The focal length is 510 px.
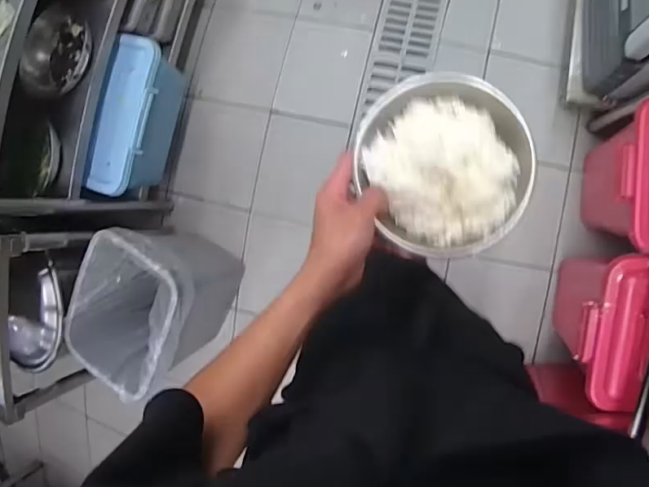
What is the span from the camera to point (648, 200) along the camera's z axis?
2.583 ft

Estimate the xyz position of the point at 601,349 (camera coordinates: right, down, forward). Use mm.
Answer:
(501, 214, 830)

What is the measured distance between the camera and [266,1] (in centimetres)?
147.7

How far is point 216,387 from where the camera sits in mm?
416

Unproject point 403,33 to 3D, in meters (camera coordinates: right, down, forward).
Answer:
(0.216, -0.619, 1.396)

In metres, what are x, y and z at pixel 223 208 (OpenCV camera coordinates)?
(-0.321, -0.102, 1.567)

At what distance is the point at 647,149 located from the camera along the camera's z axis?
2.549 ft

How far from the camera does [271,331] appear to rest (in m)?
0.427

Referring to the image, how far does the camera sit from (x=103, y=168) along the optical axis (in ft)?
3.771

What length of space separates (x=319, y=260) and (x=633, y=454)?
0.292 metres

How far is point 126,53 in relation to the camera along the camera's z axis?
108.9 cm

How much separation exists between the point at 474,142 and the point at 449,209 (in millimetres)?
68

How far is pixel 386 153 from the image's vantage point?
470 mm

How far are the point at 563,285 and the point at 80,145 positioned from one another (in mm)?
1327

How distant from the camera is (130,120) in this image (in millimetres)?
1116
